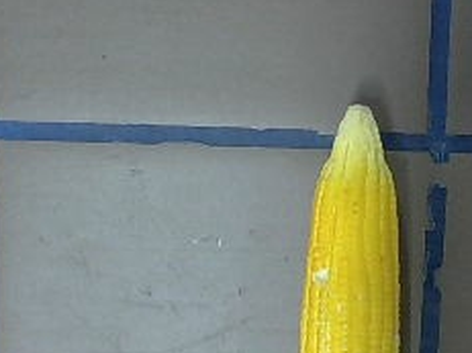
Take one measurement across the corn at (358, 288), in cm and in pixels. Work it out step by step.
Actual size ≈ 4.8 cm
Endpoints: (302, 286), (400, 290)
Size in pixels = √((400 − 302)² + (290 − 286)²) = 98 px
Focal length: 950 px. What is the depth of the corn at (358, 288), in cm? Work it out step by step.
Distance = focal length × actual size / size in pixels = 950 × 4.8 / 98 = 46.5 cm
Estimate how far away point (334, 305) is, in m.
0.453
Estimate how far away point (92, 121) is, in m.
0.489
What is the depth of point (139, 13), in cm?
47.9
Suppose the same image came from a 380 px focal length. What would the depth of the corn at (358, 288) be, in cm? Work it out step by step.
Distance = focal length × actual size / size in pixels = 380 × 4.8 / 98 = 18.6 cm
